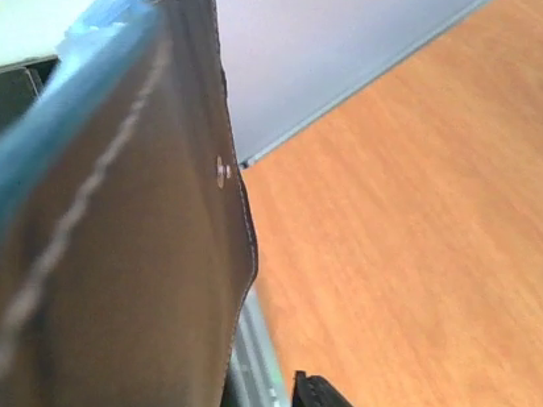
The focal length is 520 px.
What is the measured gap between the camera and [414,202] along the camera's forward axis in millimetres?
507

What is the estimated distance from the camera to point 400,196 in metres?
0.519

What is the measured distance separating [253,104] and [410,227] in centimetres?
29.2

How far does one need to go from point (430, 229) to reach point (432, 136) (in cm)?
10.9

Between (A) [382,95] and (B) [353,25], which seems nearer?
(A) [382,95]

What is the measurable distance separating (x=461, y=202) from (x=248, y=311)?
0.749ft

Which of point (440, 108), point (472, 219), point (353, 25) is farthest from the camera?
point (353, 25)

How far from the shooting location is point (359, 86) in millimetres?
676

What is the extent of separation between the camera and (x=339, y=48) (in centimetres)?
67.2

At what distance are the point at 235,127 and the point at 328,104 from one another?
0.414 feet

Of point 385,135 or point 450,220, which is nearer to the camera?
point 450,220

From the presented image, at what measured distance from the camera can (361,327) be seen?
46.2 centimetres

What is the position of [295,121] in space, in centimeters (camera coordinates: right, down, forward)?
(3.2, -11.2, 72.7)

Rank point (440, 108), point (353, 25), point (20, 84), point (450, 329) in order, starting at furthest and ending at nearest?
point (353, 25) > point (440, 108) > point (450, 329) > point (20, 84)

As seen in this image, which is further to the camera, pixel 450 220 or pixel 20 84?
pixel 450 220

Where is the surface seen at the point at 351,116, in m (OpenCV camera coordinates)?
(0.090, -0.100, 0.615)

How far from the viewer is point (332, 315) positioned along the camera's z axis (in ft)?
1.586

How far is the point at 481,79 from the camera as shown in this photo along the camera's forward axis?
0.547 metres

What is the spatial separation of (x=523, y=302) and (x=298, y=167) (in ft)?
0.935

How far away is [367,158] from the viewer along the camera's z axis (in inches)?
22.37

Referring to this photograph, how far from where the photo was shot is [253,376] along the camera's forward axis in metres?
0.488

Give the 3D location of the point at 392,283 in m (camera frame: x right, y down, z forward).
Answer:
(0.105, 0.071, 0.471)

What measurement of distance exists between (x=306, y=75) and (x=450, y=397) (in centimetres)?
43.3
